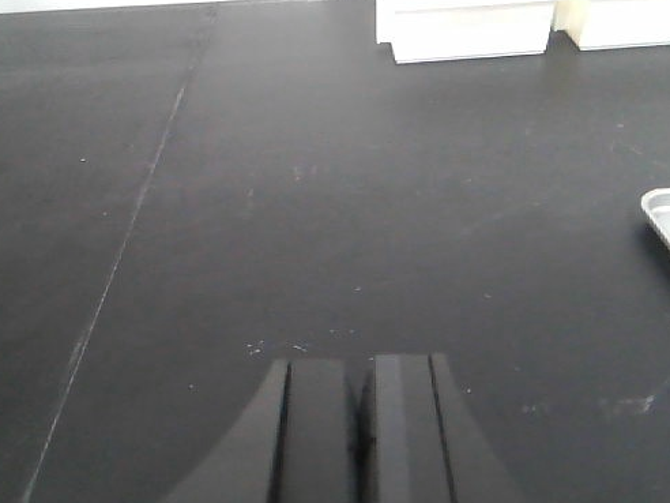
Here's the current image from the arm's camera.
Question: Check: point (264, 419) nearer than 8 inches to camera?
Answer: Yes

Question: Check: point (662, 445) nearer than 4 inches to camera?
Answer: No

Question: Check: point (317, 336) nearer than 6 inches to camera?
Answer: No

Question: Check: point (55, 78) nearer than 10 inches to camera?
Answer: No

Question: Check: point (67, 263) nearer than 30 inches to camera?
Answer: Yes

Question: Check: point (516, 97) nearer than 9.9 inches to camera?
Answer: No

